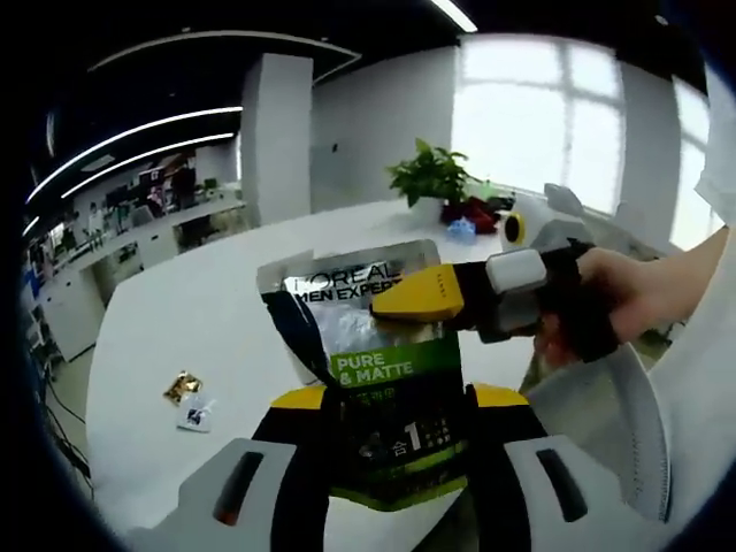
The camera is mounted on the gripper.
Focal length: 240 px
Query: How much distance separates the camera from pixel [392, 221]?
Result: That's 110.3 cm.
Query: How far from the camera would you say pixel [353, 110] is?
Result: About 253.5 cm.
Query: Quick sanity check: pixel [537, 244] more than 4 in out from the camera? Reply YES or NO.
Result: YES.
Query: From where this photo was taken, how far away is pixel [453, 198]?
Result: 98.6 cm, roughly.
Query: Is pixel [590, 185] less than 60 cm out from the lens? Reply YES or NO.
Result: NO.
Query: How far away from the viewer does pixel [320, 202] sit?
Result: It's 339.3 cm away.
